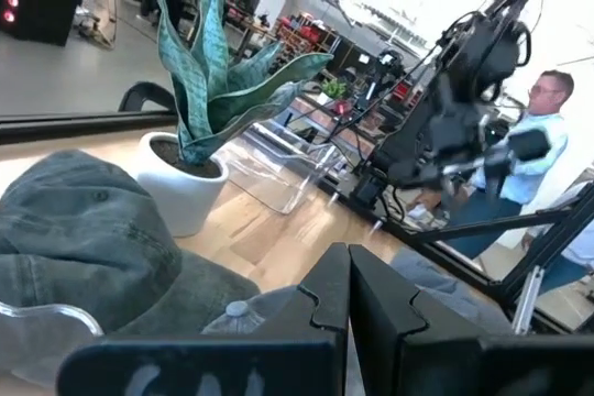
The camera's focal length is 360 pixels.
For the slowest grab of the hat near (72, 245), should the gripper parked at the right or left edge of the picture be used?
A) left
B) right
B
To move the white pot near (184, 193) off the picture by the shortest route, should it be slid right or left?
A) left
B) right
A
